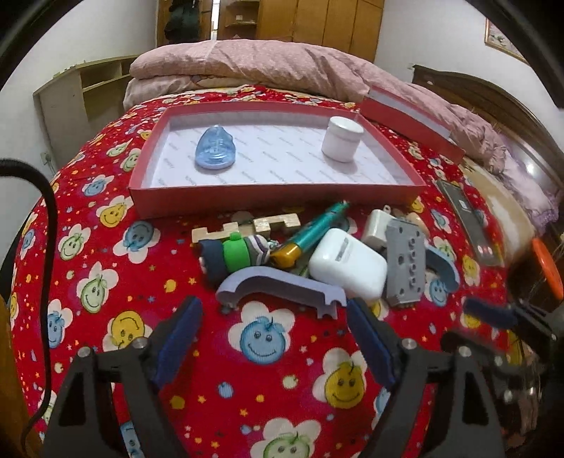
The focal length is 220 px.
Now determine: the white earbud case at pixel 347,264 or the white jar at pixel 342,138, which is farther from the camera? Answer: the white jar
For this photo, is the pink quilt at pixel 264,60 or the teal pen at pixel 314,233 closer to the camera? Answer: the teal pen
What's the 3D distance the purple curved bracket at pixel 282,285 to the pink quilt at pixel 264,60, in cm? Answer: ~79.3 cm
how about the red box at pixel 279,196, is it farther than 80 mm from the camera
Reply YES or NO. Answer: YES
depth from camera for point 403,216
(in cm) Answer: ~20.0 cm
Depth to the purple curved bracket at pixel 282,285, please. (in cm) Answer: ~12.6 cm
